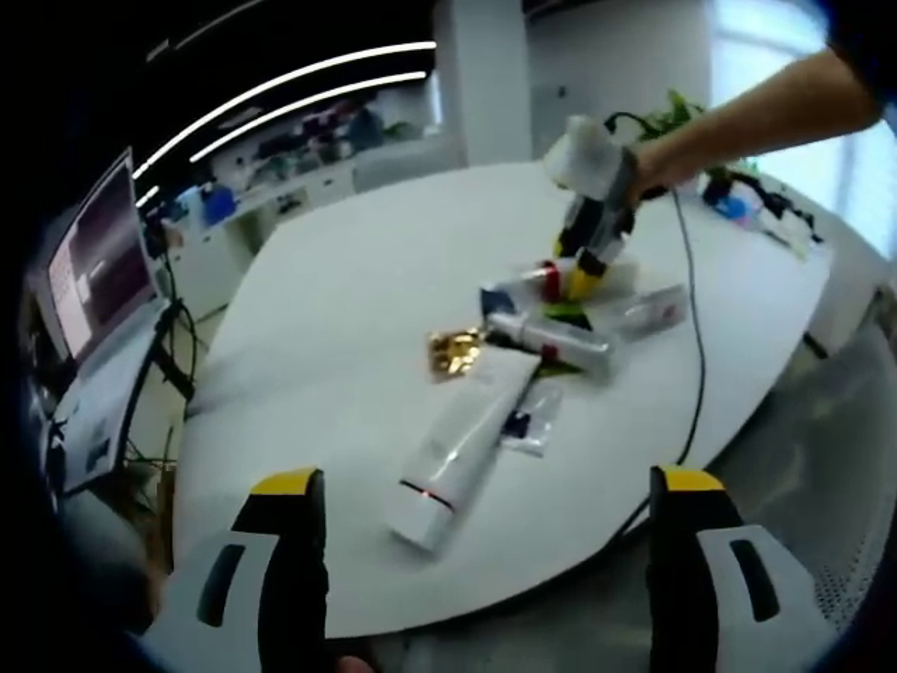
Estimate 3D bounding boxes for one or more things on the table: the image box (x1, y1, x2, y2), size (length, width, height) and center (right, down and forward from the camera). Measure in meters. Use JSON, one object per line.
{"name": "white squeeze tube", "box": [390, 345, 540, 551], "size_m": [0.182, 0.050, 0.030], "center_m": [0.014, 0.075, 0.217]}

